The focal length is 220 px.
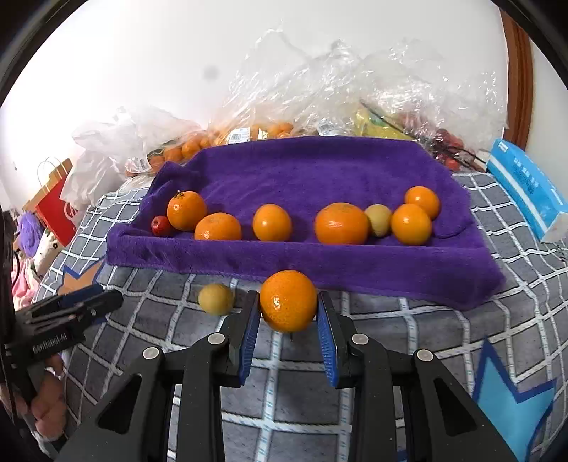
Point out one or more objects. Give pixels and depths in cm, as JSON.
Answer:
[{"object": "checked cover", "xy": [284, 383], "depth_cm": 10.9}, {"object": "red fruit", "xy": [162, 226], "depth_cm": 20.3}, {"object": "orange", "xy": [288, 300], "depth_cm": 10.2}, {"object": "small yellow fruit", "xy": [216, 299], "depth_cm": 14.2}]

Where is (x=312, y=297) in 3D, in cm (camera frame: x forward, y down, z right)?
(10.8, 2.8, 1.2)

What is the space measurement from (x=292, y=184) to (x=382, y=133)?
0.172m

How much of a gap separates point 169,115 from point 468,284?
19.05 inches

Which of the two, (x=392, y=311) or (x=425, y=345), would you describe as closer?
(x=425, y=345)

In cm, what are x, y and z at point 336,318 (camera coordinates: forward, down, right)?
(9.1, 3.4, 2.1)

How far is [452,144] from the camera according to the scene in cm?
25.2

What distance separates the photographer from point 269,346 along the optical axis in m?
0.128

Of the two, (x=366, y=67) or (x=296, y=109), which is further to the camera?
(x=296, y=109)

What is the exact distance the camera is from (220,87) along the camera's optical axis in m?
0.362

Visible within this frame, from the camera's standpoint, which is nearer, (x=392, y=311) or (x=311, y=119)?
(x=392, y=311)

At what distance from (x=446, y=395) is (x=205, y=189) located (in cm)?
31.3

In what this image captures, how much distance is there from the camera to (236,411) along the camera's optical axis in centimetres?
9.7

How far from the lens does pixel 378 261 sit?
0.129m

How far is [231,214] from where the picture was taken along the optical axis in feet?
0.746

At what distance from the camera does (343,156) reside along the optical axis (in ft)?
0.895

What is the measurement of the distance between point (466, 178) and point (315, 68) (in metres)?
0.309

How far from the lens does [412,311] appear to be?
0.127 metres
